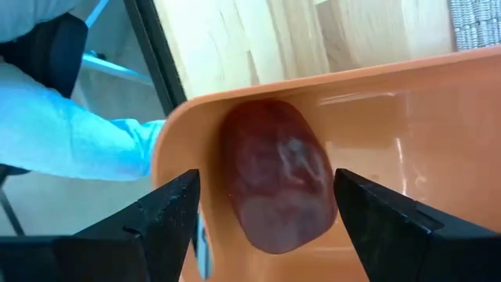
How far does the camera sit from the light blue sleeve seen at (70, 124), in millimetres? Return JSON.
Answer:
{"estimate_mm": 594}
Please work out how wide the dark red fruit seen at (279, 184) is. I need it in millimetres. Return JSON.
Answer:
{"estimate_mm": 53}
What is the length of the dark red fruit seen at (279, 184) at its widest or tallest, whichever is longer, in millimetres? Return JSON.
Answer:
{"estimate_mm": 78}
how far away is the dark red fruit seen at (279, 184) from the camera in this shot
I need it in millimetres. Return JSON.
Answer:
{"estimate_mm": 119}
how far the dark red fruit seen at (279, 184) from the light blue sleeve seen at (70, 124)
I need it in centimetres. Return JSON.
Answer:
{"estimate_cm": 64.1}
